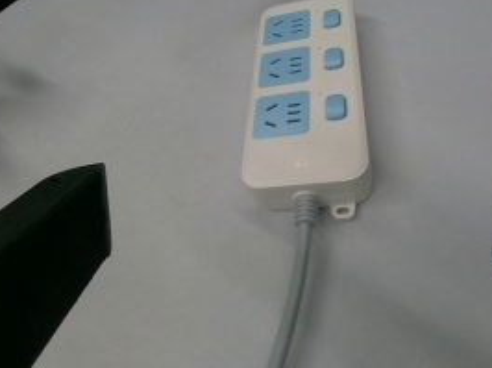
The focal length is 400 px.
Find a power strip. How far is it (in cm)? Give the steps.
Location: (306, 135)
Endpoints: (250, 107), (363, 107)
Apparent size = 363 - 250 = 113 px
Physical size: about 6.9 cm
Depth = focal length * physical size / apparent size = 400 * 6.9 / 113 = 24.4 cm
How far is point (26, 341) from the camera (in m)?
0.066
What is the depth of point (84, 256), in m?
0.082
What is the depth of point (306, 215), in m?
0.211
